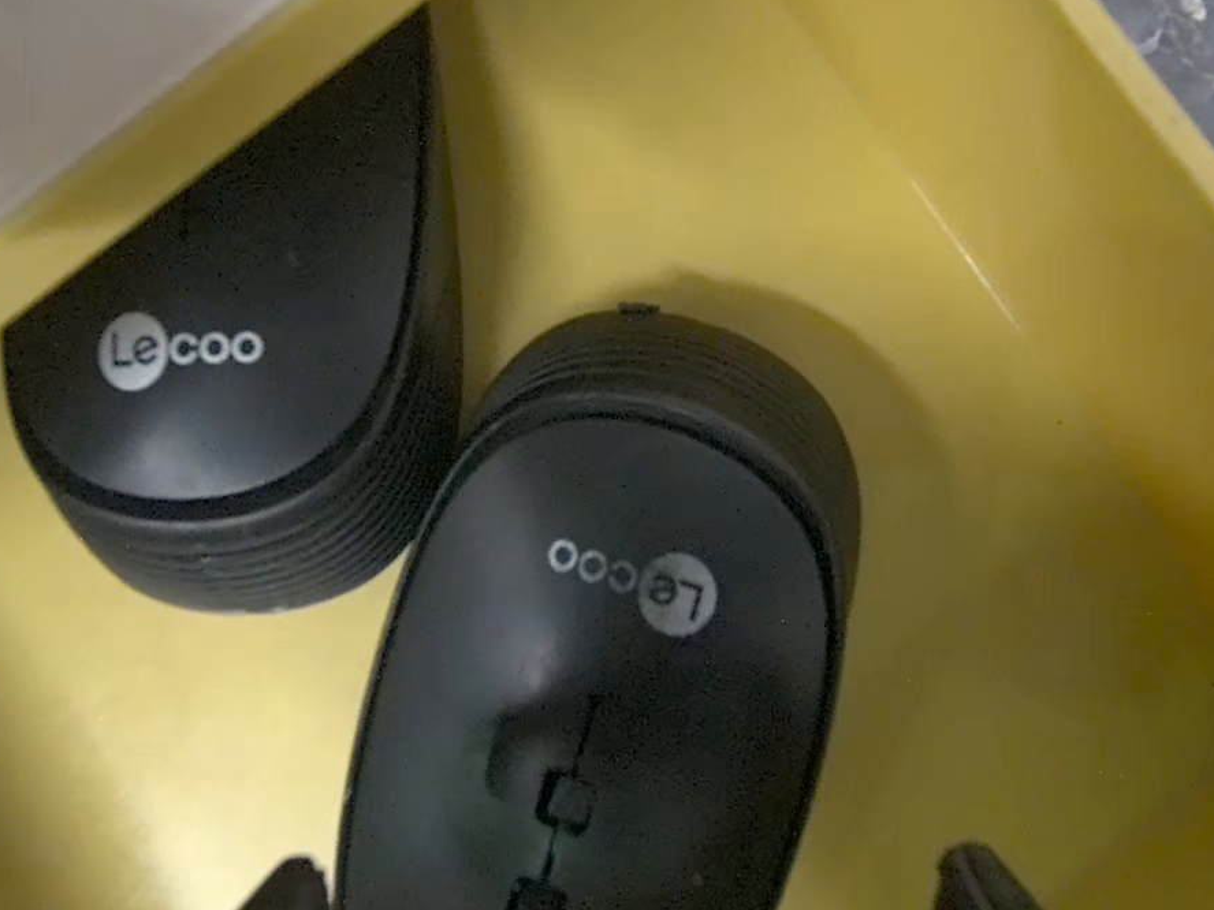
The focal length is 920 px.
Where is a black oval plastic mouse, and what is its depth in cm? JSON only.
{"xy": [609, 667], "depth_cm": 10.2}
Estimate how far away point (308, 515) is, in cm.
11.5
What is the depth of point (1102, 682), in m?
0.135
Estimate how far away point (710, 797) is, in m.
0.101
